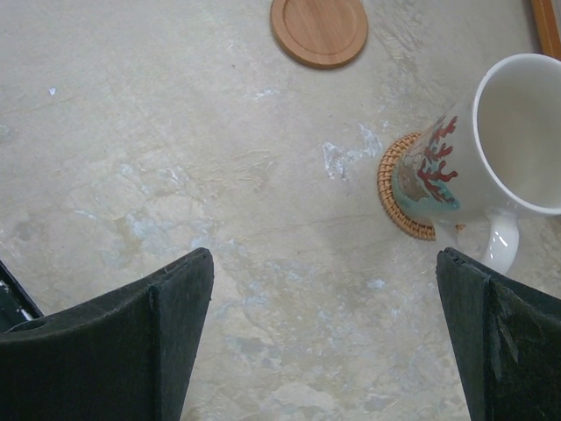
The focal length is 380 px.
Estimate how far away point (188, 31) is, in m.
0.320
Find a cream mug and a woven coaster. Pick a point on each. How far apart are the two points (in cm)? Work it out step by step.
Cream mug: pixel (508, 160), depth ≈ 28.4 cm
Woven coaster: pixel (418, 230), depth ≈ 33.5 cm
Gap across the image ≈ 7.8 cm
Depth gap = 33.5 − 28.4 = 5.1 cm
Straight-line distance = √(gap across the image² + depth gap²) = √(7.8² + 5.1²) = 9.3 cm
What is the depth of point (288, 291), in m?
0.308
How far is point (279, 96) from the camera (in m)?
0.329
